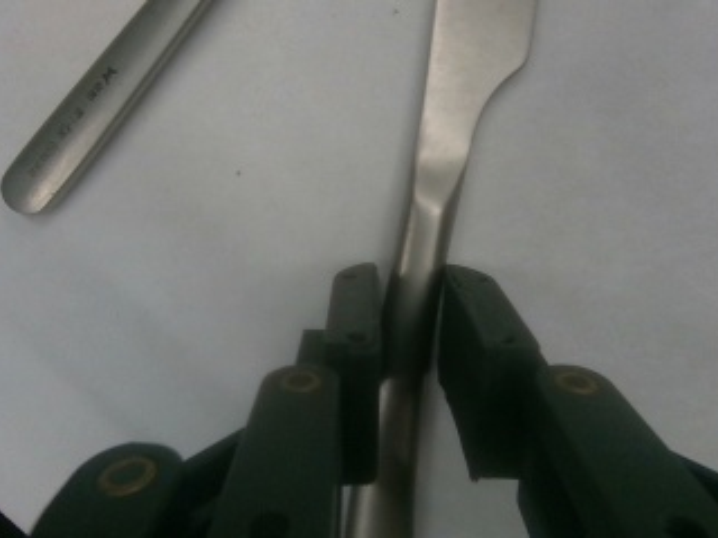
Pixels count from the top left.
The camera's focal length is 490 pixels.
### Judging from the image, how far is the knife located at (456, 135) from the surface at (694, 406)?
81 millimetres.

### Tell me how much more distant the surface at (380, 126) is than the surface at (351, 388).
36 millimetres.

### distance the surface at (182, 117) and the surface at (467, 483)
105 millimetres.

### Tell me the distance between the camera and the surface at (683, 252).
106 millimetres.

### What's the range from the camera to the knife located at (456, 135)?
106 millimetres.

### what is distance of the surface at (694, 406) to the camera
108 millimetres.

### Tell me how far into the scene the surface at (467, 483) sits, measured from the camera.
112 millimetres.

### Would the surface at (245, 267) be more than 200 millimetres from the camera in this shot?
No.

